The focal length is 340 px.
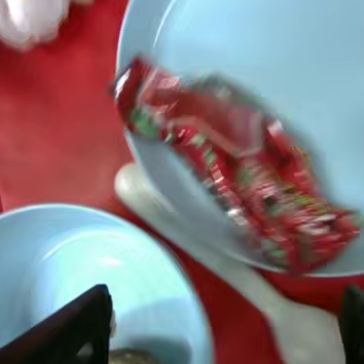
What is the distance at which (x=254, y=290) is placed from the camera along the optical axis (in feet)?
0.578

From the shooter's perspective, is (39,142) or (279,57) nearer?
(279,57)

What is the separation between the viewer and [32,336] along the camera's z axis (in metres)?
0.069

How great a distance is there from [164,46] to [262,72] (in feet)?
0.181

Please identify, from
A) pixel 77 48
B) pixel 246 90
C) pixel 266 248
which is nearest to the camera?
pixel 266 248

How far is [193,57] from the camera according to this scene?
185 mm

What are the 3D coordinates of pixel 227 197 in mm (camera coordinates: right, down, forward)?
(23, 8, 162)

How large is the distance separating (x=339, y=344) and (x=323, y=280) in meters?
0.036

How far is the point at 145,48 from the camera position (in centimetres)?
17.8

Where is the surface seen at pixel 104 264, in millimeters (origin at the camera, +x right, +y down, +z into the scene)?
(-41, 44, 186)

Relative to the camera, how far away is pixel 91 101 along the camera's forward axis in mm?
198

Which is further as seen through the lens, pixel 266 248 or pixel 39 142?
pixel 39 142

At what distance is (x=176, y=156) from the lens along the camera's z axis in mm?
176

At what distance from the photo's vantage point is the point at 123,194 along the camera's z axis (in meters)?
0.183

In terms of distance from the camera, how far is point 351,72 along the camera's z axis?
0.170 m

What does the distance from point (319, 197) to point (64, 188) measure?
0.140 metres

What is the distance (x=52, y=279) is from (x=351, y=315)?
0.516 ft

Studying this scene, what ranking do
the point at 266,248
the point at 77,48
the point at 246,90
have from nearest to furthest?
1. the point at 266,248
2. the point at 246,90
3. the point at 77,48

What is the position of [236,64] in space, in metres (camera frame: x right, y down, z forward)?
(0.030, -0.065, 0.181)

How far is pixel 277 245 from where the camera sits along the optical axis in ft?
0.514

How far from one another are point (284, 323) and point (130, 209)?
0.341 feet

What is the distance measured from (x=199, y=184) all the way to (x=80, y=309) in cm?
10.4

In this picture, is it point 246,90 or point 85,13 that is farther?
point 85,13
